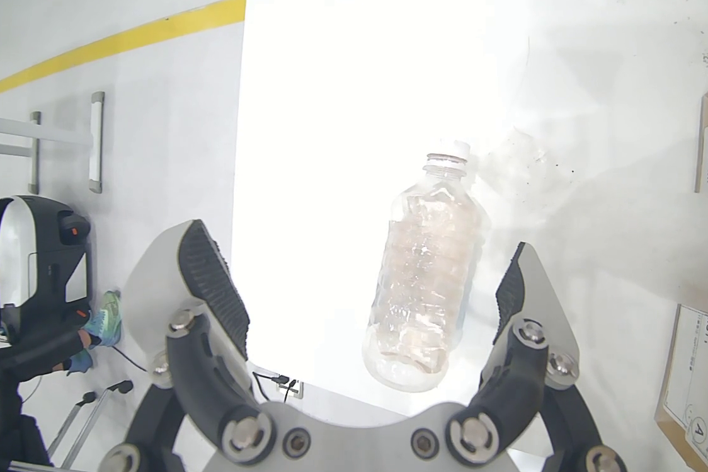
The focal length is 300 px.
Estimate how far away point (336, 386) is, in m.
0.30
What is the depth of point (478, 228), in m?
0.22
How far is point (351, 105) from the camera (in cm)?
28.0
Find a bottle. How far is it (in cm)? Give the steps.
Pixel: (409, 339)
Opposite edges: (400, 389), (452, 143)
Apparent size = √((452 - 400)² + (389 - 143)²) = 251 px
Physical size ≈ 18.0 cm
Depth = focal length × physical size / apparent size = 300 × 18.0 / 251 = 21.5 cm
